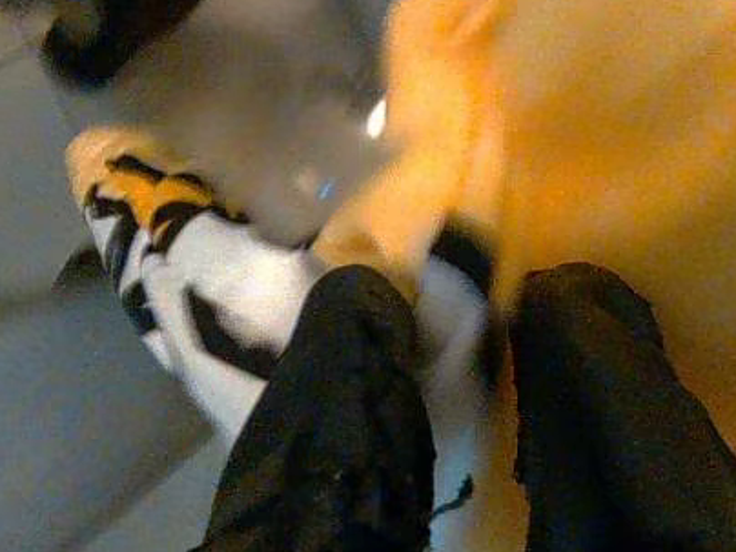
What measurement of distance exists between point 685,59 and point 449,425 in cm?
5.2

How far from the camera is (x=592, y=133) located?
92 mm

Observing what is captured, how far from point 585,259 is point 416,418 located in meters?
0.04

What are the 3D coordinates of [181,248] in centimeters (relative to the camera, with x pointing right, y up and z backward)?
(-3.6, 0.5, -14.5)

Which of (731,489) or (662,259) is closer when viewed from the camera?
(731,489)

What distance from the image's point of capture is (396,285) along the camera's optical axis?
0.317ft

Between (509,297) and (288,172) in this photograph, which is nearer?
(509,297)

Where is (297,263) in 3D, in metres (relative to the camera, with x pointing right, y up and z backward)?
(-0.011, 0.002, -0.120)

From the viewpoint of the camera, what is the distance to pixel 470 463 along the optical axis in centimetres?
9.8

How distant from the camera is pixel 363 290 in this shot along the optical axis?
8.7 centimetres

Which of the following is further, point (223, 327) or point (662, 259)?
point (223, 327)

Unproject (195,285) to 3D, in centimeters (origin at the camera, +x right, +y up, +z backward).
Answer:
(-3.1, -0.2, -13.5)

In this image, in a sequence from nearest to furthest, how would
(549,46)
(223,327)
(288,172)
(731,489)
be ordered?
(731,489) < (549,46) < (223,327) < (288,172)

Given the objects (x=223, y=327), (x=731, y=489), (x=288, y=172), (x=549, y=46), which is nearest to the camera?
(x=731, y=489)

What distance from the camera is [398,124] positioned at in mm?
107

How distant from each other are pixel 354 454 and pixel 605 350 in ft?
0.09

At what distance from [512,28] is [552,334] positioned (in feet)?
0.13

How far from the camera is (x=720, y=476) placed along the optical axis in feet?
0.21

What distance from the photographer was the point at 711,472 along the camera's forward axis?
62mm

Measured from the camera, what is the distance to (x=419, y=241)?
3.83 inches

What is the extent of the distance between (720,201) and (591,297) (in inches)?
0.77

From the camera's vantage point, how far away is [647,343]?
7.7 cm
